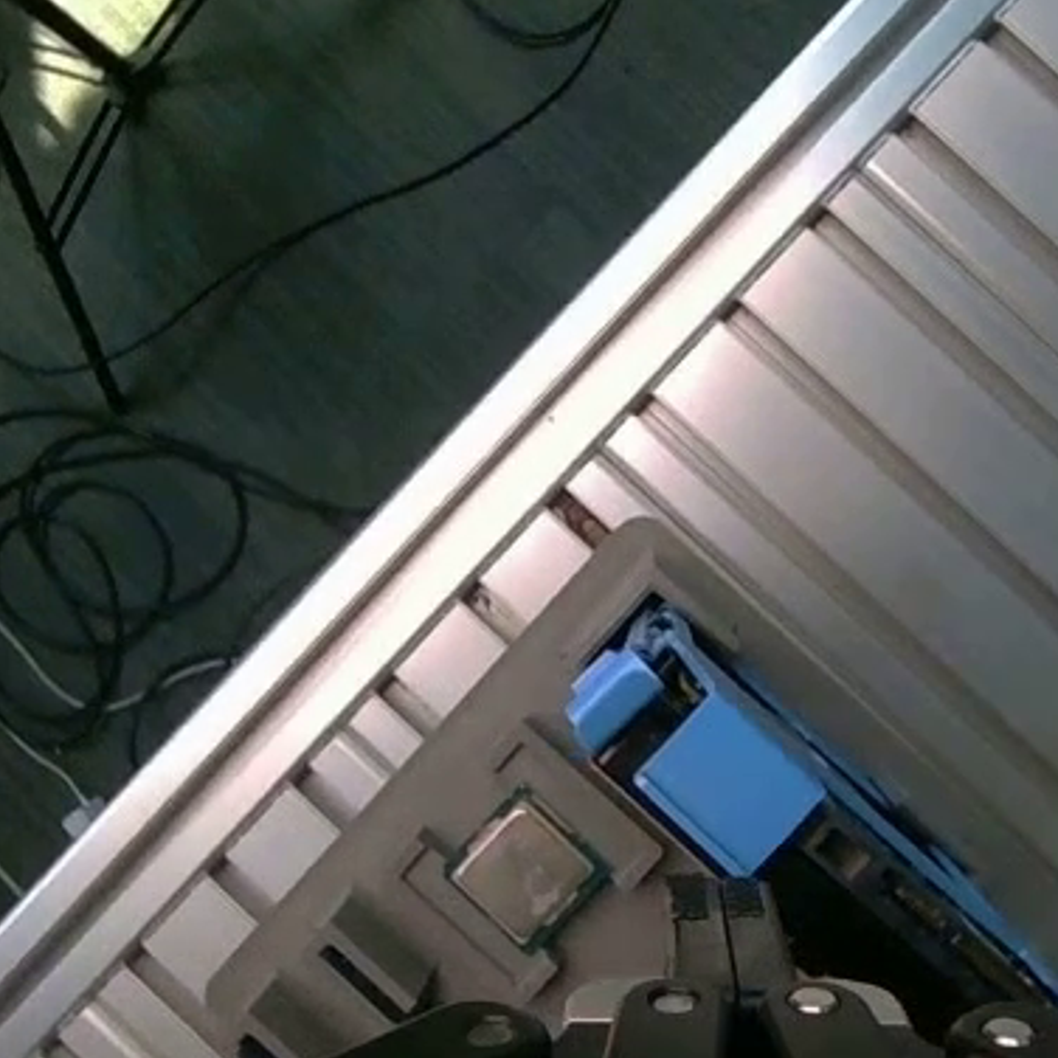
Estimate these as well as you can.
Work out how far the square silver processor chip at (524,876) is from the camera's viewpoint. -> 328 millimeters
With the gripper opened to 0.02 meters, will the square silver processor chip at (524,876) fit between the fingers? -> No
